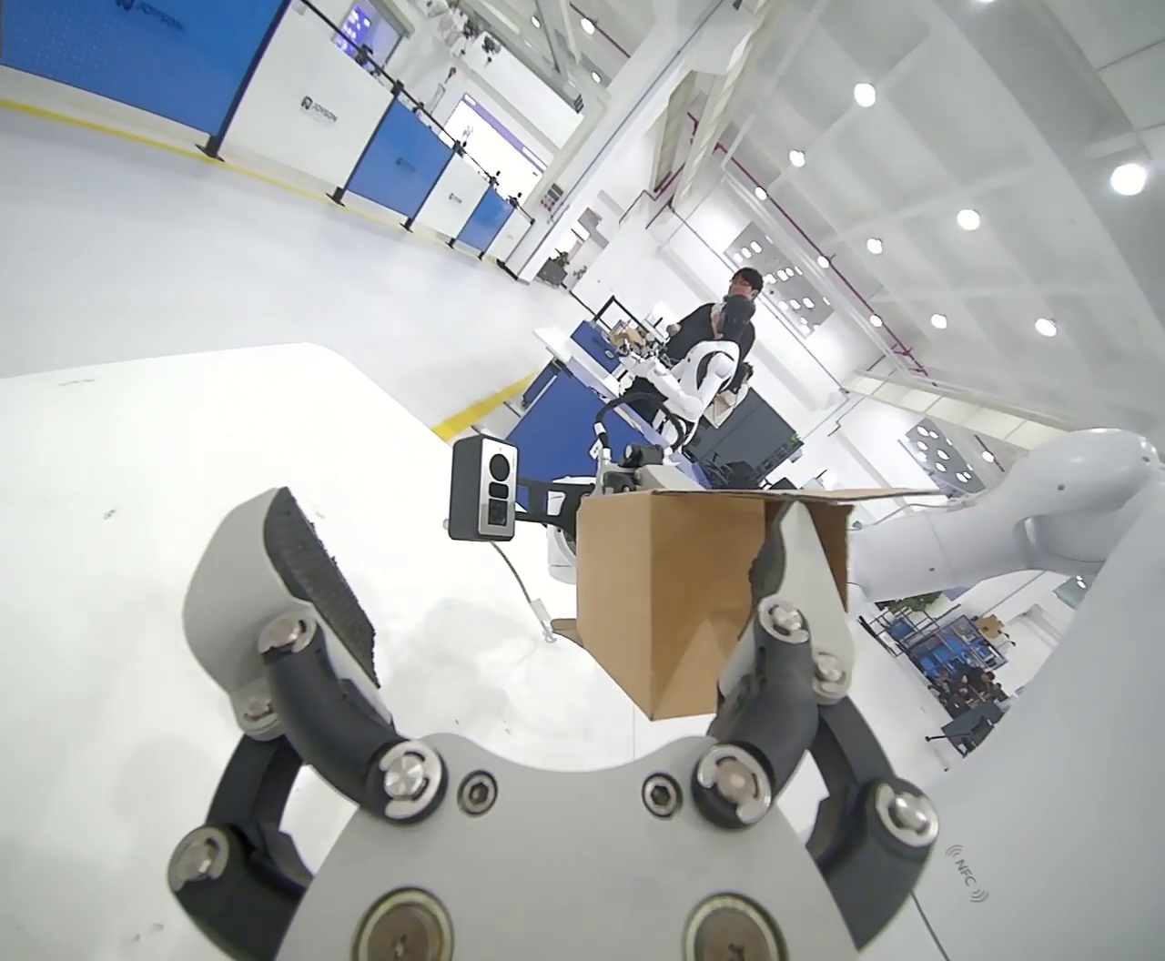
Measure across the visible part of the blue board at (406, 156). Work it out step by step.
Real span ≈ 77.2 cm
Endpoints: (381, 204), (424, 124)
Span in the image = sqrt((424 - 381)^2 + (204 - 124)^2) = 91 px
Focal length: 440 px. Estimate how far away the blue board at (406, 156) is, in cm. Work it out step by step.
Depth = focal length * real span / span in the image = 440 * 77.2 / 91 = 373.3 cm
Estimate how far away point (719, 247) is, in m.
6.440
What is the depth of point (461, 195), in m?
4.621
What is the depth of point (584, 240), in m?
6.636
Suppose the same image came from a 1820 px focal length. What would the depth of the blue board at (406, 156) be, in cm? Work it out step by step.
Depth = focal length * real span / span in the image = 1820 * 77.2 / 91 = 1544.0 cm
